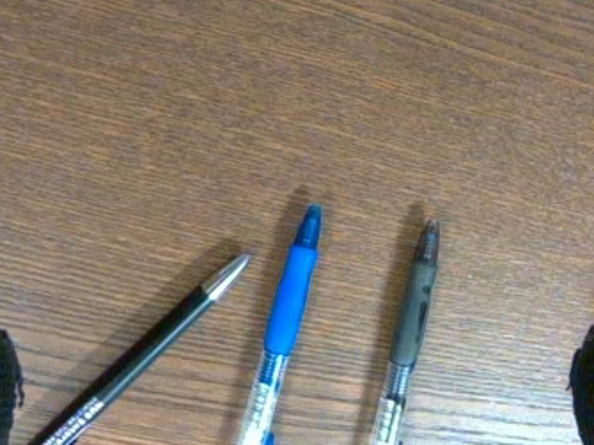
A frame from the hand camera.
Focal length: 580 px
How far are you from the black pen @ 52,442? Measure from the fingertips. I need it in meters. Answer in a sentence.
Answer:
The Euclidean distance from the gripper fingertips to the black pen @ 52,442 is 0.159 meters.
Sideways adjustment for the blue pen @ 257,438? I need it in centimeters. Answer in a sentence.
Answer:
The left-right offset of the blue pen @ 257,438 with respect to the end effector is 1.7 centimeters left.
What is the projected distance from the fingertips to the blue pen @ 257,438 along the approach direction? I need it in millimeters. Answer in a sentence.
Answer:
Measured along the approach axis, the fingertips are short of the blue pen @ 257,438 by 77 millimeters.
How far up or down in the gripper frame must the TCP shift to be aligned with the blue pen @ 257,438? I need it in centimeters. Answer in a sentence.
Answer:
The TCP, moving up or down in the gripper's own frame to center on the blue pen @ 257,438, needs to go 12.0 centimeters down.
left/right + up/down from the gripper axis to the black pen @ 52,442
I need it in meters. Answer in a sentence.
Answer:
To line the gripper up with the black pen @ 52,442 in its own frame, it should move 0.090 meters left and 0.112 meters down.
